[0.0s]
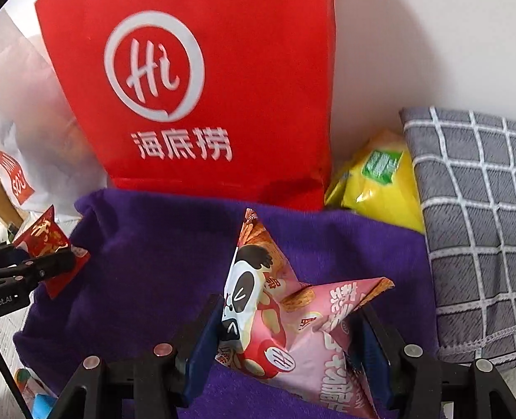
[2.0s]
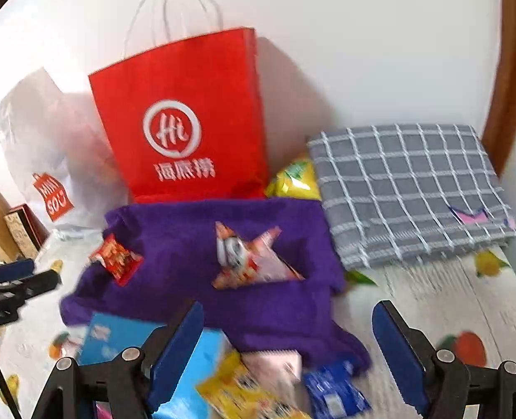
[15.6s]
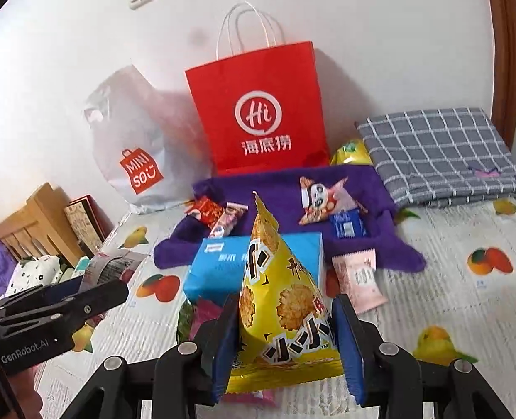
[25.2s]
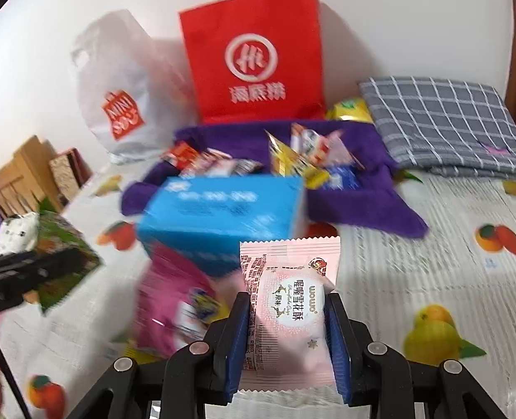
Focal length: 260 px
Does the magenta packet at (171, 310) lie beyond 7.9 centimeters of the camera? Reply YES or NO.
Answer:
YES
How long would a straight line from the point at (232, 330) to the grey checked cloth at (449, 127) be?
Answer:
~46.6 centimeters
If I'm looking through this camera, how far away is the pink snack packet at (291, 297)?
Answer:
~10.2 centimeters
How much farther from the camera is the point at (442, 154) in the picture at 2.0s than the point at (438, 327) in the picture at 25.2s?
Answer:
19.2 centimeters
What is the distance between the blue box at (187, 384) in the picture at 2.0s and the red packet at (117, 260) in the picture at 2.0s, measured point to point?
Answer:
~22.9 centimeters
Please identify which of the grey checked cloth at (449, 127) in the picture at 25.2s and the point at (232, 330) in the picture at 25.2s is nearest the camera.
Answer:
the point at (232, 330) in the picture at 25.2s
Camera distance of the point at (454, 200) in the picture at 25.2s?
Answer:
~26.2 centimeters
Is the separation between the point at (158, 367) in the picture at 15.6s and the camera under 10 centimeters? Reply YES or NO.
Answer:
YES
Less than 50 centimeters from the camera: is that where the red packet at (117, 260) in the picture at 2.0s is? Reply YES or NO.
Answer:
YES
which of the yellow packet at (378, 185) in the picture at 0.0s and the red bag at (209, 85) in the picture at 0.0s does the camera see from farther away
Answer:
the yellow packet
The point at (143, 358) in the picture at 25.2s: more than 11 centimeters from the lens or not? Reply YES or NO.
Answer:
YES
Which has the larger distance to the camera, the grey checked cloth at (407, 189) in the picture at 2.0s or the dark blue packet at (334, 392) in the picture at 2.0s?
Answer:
the grey checked cloth
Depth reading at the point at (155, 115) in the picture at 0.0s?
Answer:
~17.2 centimeters
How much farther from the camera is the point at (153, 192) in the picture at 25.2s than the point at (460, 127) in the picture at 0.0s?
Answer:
15.5 centimeters
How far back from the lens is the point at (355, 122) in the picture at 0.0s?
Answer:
~24.6 centimeters
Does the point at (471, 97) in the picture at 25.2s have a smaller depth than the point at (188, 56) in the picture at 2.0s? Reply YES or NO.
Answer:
NO
